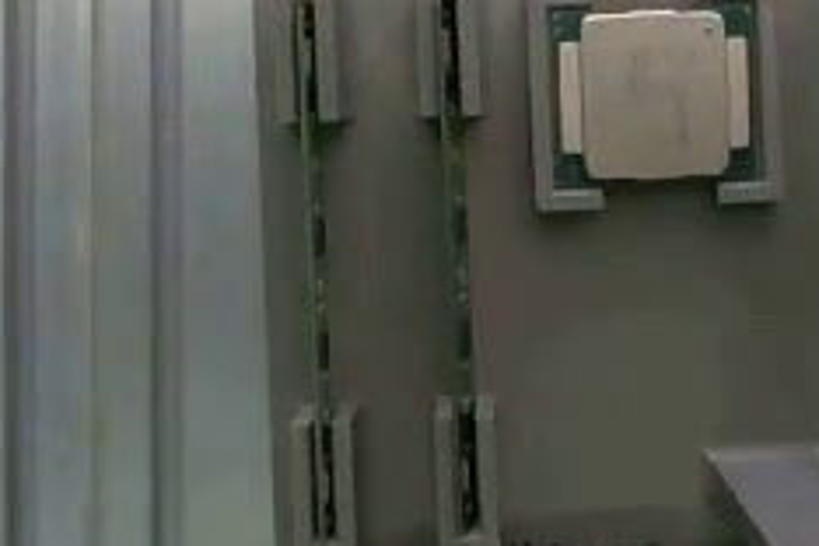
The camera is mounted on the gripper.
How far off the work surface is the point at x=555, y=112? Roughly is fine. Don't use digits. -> two centimetres
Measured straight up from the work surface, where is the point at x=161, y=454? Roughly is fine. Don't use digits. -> zero centimetres
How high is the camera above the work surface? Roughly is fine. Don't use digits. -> thirty-eight centimetres
